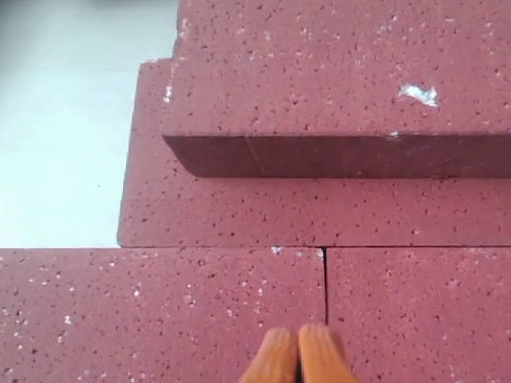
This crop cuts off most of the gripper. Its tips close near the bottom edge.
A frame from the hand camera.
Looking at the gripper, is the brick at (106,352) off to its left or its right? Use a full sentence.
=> For alignment with the brick at (106,352), the direction of travel is left.
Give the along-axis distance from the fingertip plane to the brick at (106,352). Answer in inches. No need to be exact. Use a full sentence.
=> For the fingertips to be even with the brick at (106,352), the arm must advance 5 in.
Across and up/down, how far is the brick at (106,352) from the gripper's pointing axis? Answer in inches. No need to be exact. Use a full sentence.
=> To line the gripper up with the brick at (106,352) in its own frame, it should move 4 in to the left and 3 in down.
